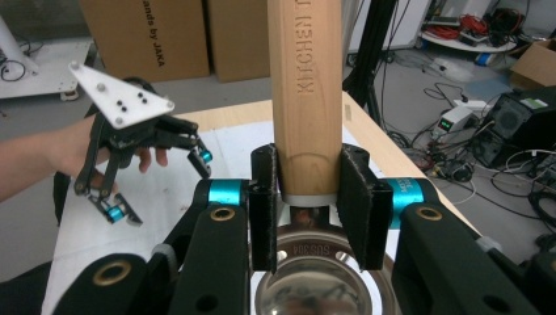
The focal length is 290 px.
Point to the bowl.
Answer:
(315, 281)

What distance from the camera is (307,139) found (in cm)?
9.1

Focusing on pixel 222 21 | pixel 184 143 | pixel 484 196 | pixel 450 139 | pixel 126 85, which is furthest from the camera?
pixel 222 21

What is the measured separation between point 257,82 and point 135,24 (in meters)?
0.821

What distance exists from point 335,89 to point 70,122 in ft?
6.404

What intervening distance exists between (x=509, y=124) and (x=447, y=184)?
0.377 meters

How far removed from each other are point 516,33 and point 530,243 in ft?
6.611

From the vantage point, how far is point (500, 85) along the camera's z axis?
2107 millimetres

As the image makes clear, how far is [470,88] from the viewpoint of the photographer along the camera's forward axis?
6.764 ft

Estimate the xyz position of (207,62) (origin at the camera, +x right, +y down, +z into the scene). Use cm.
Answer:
(-48.4, -65.8, 197.6)

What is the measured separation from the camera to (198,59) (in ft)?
6.382

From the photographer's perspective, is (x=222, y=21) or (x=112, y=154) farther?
(x=222, y=21)

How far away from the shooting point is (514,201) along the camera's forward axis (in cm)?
132.1

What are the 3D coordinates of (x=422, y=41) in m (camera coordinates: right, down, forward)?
(1.267, -1.009, 2.470)

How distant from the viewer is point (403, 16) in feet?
6.734

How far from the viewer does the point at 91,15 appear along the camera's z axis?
156.5 centimetres

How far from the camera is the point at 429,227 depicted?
0.062 m

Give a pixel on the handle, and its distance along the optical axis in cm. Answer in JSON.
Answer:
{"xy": [304, 85], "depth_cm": 8.9}

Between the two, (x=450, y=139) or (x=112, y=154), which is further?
(x=450, y=139)
